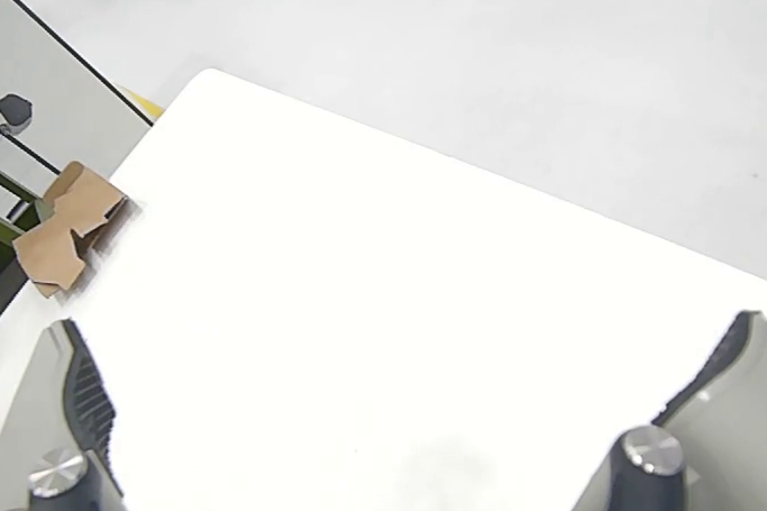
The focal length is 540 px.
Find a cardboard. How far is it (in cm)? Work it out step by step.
Position in the image: (83, 201)
Endpoints: (33, 282), (98, 176)
Apparent size = sqrt((98 - 33)^2 + (282 - 176)^2) = 124 px
Real size: about 15.1 cm
Distance from the camera = focal length * real size / apparent size = 540 * 15.1 / 124 = 65.8 cm
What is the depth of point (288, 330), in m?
0.42
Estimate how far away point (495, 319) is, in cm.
33.4
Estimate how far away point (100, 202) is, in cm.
64.9
